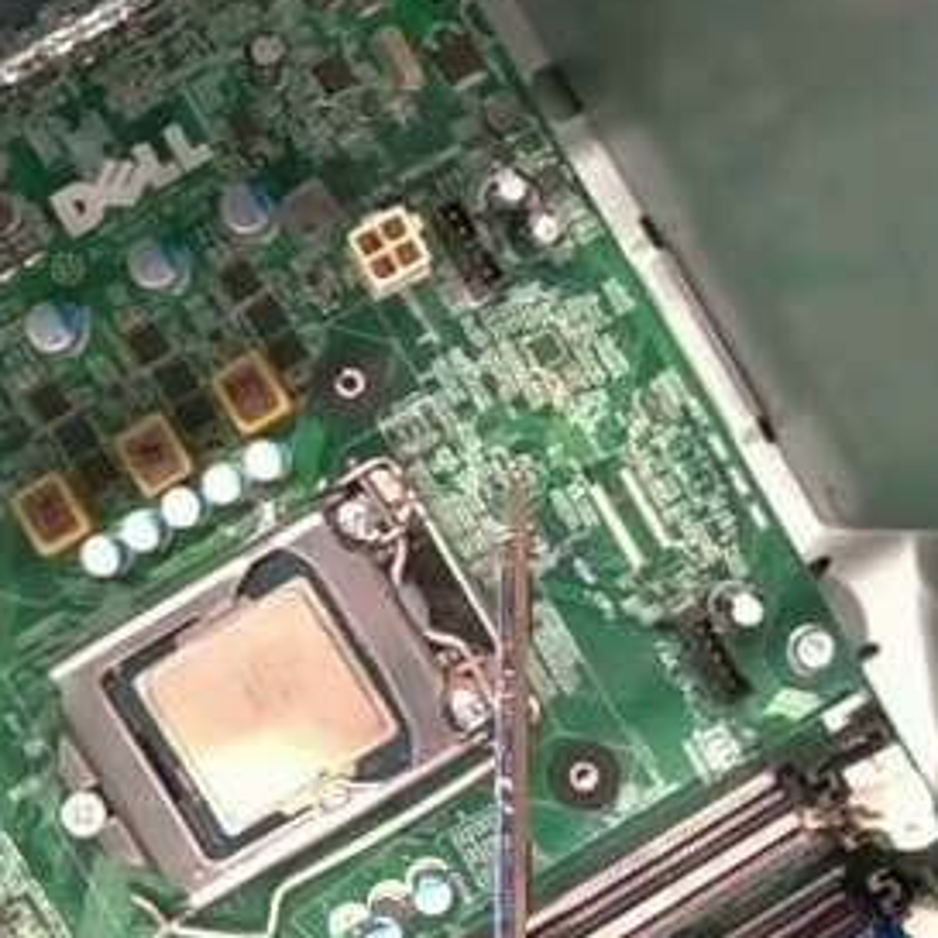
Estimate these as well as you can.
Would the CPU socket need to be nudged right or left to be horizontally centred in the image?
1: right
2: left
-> 1
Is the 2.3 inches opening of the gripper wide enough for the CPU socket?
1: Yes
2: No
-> 1
